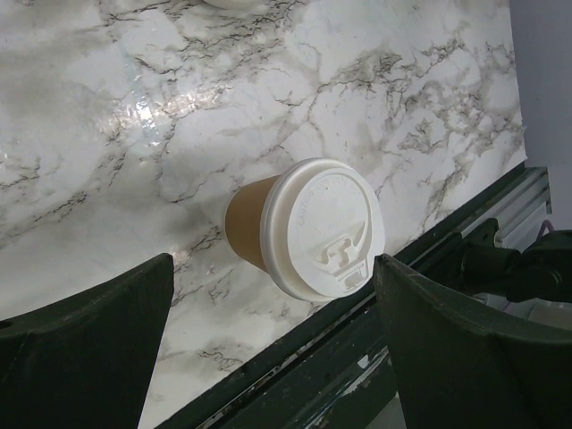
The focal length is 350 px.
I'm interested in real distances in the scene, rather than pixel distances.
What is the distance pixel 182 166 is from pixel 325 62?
173mm

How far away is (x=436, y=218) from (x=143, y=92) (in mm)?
369

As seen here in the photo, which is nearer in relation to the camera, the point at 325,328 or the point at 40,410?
the point at 40,410

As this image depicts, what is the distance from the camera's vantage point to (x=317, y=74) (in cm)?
32.3

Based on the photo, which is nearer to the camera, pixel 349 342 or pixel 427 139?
pixel 349 342

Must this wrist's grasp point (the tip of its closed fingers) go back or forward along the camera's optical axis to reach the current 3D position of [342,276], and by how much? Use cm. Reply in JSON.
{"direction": "forward", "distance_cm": 6.3}

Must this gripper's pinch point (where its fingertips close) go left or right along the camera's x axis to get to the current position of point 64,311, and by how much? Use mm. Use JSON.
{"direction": "left", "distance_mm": 49}

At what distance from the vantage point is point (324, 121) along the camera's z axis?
332mm

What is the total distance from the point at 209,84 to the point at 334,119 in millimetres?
129

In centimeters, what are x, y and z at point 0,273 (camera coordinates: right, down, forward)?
(-16.4, 3.1, 19.7)

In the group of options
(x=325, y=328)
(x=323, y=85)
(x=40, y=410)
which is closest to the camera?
(x=40, y=410)

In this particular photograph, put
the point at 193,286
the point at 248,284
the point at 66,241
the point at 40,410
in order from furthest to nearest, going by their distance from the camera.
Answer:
the point at 248,284 → the point at 193,286 → the point at 66,241 → the point at 40,410

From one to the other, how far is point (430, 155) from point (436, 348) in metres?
0.389

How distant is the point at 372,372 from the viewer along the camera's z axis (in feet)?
1.265

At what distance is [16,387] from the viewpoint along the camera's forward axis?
0.064 metres

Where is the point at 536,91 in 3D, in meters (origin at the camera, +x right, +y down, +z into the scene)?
(0.420, -0.215, 0.585)

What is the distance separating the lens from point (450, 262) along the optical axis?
463mm

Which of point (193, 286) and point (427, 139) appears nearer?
point (193, 286)

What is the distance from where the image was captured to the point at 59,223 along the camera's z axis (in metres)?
0.212

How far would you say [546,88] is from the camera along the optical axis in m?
0.574

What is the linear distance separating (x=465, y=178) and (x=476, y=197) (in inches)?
2.01

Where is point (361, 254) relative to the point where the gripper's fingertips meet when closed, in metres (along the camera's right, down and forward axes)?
(0.053, 0.004, 0.074)

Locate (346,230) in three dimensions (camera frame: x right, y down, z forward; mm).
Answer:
(36, 7, 218)

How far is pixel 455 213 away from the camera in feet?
1.576

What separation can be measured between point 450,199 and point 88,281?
0.427 metres

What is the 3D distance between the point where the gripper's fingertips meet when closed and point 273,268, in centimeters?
4.8

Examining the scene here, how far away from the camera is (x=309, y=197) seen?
0.654 feet
